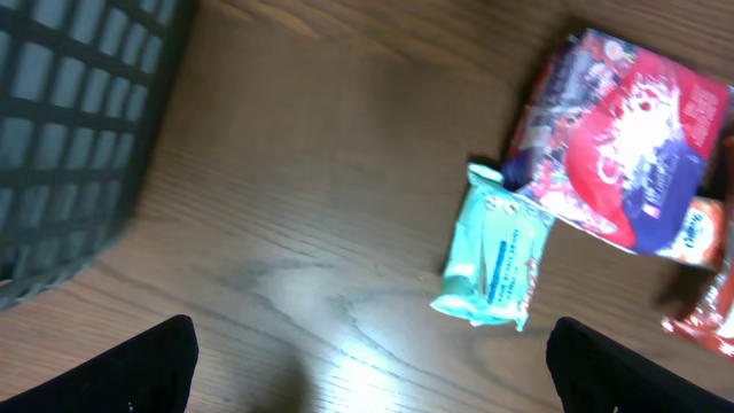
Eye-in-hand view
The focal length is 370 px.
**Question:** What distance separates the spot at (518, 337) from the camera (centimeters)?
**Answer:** ~32.5 cm

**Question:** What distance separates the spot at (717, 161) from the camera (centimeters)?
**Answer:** ~30.6 cm

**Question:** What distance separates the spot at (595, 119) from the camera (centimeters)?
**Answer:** ~24.4 cm

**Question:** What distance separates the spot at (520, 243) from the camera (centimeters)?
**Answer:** ~28.3 cm

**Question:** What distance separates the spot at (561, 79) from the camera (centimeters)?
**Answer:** ~25.6 cm

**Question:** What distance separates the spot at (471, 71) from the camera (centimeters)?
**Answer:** ~30.8 cm

